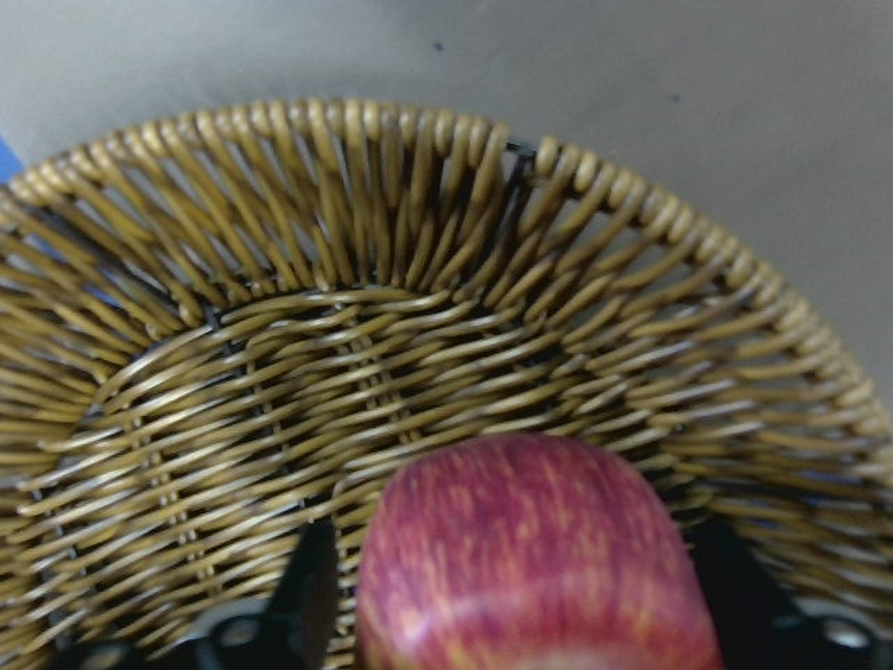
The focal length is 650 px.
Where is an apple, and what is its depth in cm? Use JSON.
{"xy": [522, 552], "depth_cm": 10.1}
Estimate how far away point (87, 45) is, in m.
0.144
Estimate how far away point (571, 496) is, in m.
0.109
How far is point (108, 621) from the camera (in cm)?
15.9
